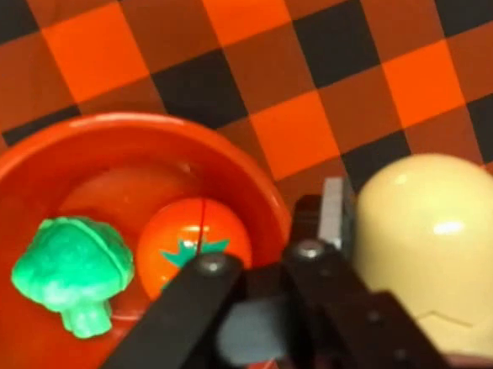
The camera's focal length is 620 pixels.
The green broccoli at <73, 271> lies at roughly 29.1 cm from the camera.
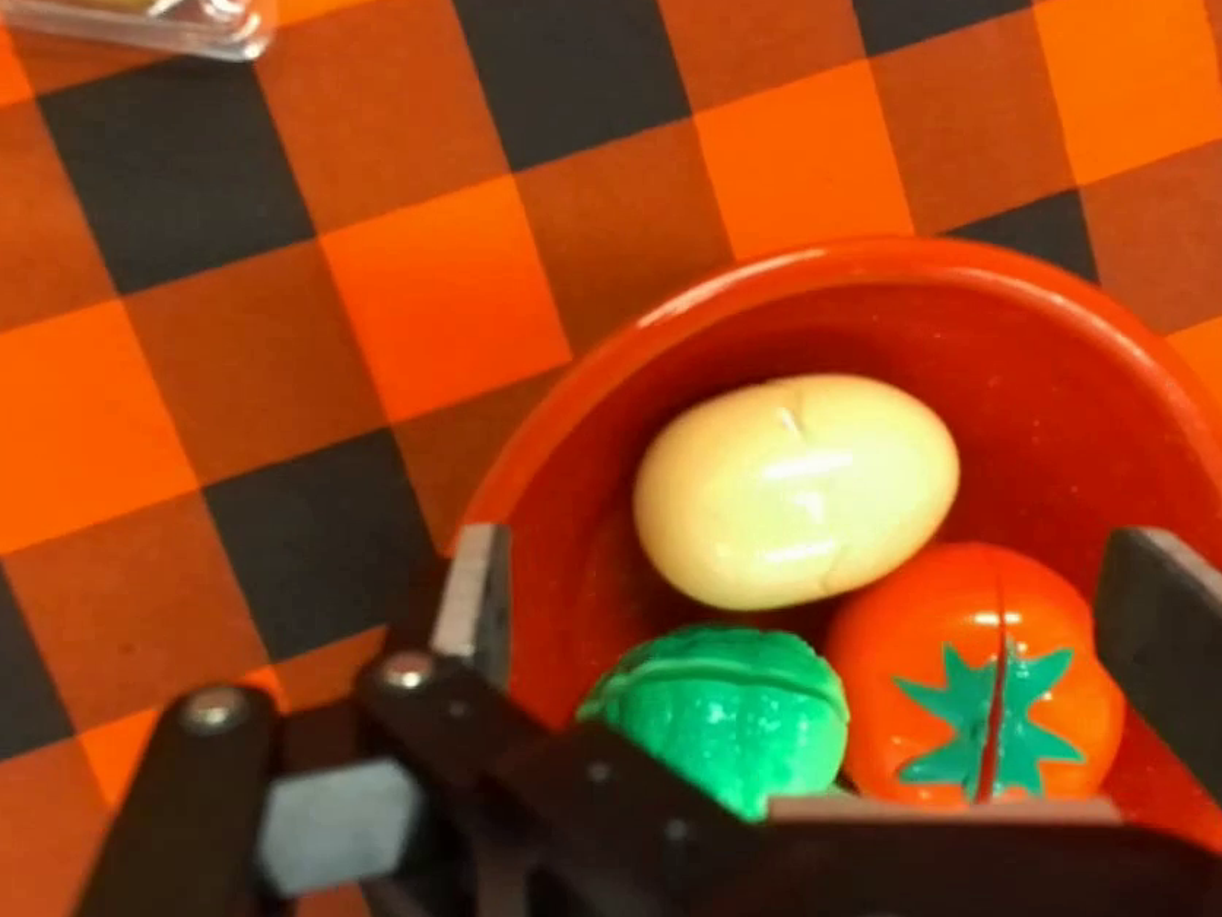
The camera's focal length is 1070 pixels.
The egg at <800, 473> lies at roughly 19.9 cm from the camera.
